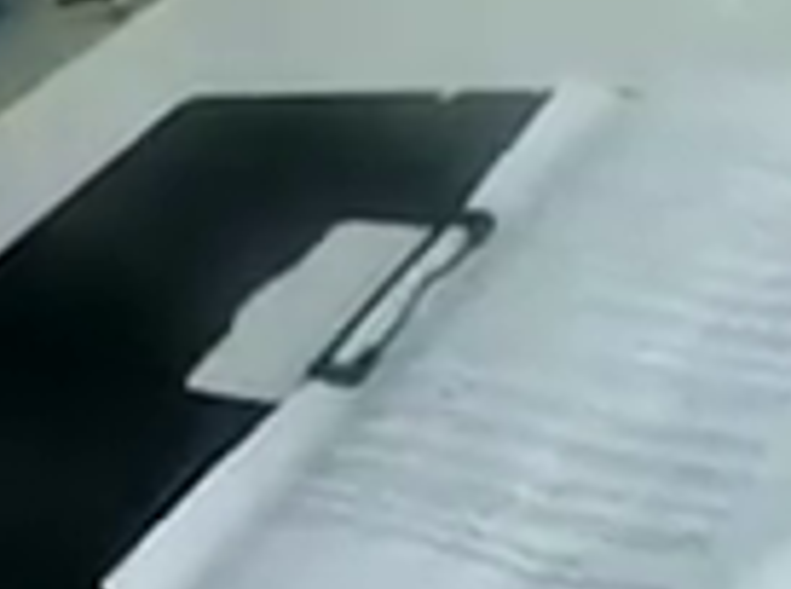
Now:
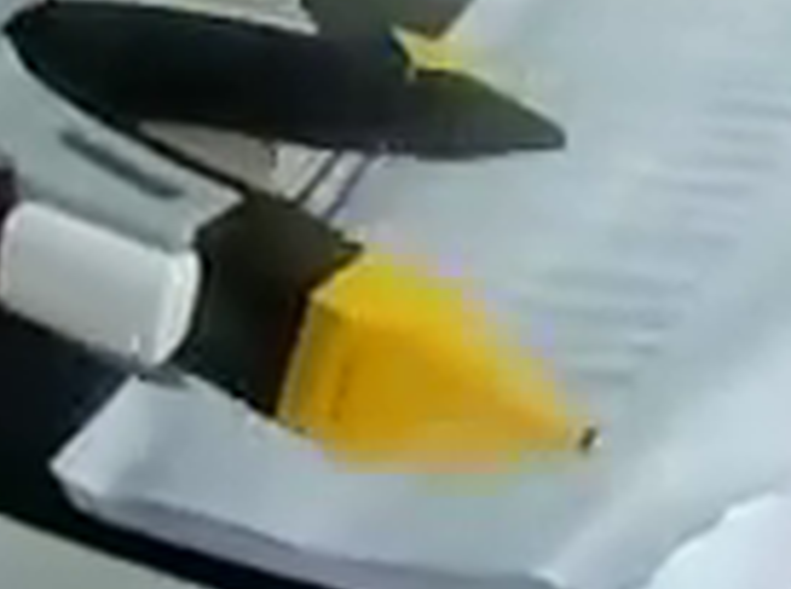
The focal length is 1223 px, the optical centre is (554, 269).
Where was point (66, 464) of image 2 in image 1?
[118, 585]
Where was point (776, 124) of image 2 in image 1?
out of view
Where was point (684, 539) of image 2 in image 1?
out of view
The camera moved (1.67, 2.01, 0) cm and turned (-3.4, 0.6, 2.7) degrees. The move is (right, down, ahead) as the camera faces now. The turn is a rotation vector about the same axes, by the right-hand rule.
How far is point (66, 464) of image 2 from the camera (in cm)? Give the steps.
Match in image 1: (118, 585)
Lens distortion: too large to triangulate
Estimated depth ~ 33.8 cm
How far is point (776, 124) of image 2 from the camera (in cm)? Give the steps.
Match in image 1: out of view, so can't triangulate
Estimated depth ~ 37.7 cm
